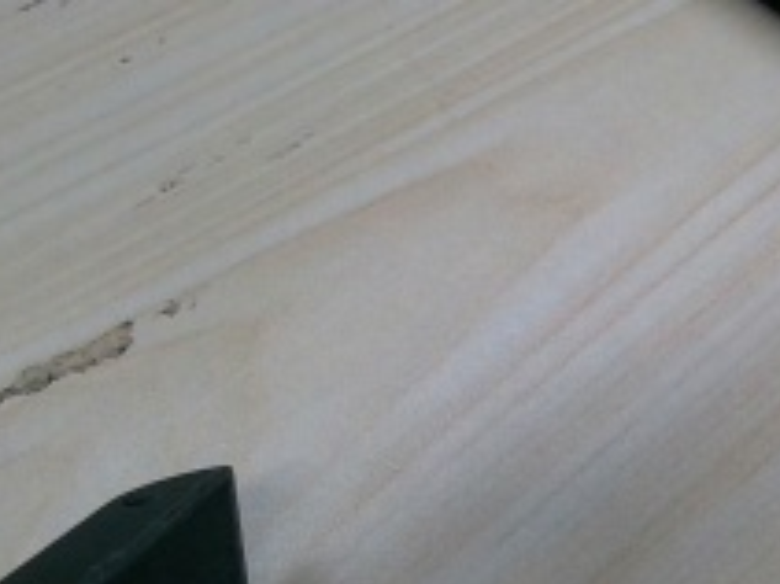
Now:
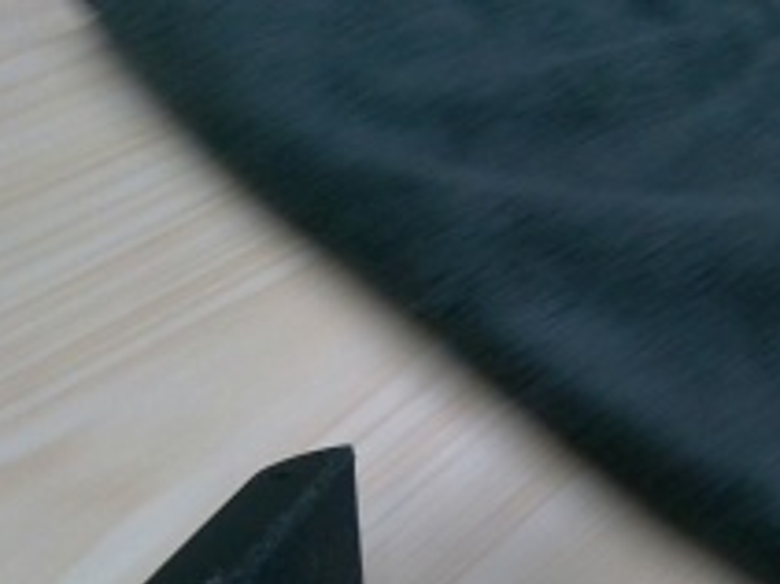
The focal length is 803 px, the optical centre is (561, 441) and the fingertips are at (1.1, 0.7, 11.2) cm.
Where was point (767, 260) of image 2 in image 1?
out of view
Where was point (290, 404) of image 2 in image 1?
[726, 122]
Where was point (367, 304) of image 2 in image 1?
out of view
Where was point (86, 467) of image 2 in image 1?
[526, 175]
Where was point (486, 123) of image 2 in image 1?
out of view
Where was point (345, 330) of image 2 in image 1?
[767, 54]
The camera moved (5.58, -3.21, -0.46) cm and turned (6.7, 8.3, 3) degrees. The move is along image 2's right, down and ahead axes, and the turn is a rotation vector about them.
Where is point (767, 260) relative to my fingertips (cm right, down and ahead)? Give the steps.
In image 1: out of view, so can't triangulate
Depth by eye ≈ 17.0 cm
Right of the camera = (x − centre x) × depth / focal length = (767 − 561) × 17.0 / 803 = 4.4 cm
Down from the camera = (y − centre y) × depth / focal length = (260 − 441) × 17.0 / 803 = -3.8 cm
From the fingertips = (right, down, depth) − fingertips = (4.4, -3.8, 17.0) − (1.1, 0.7, 11.2) = (3.3, -4.5, 5.8) cm
Between the fingers? no
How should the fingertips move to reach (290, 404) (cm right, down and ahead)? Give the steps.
In image 1: (726, 122)
Lens distortion: small
Without the rotation = (726, 122) rotated by (-6.7, -8.3, -3) degrees = (590, 226)
Parallax in x = 590 − 290 = 300 px
Pixels from centre = 590 − 561 = 29 px
Depth = (focal length × move right − pixels from centre × move ahead) / parallax = (803 × 5.58 − 29 × (-0.46)) / 300 = (4480.74 − (-13.34)) / 300 = 4494.08 / 300 = 15.0 cm
Right of the camera = (x − centre x) × depth / focal length = (290 − 561) × 15.0 / 803 = -5.1 cm
Down from the camera = (y − centre y) × depth / focal length = (404 − 441) × 15.0 / 803 = -0.7 cm
From the fingertips = (right, down, depth) − fingertips = (-5.1, -0.7, 15.0) − (1.1, 0.7, 11.2) = (-6.2, -1.4, 3.8) cm
Between the fingers? no
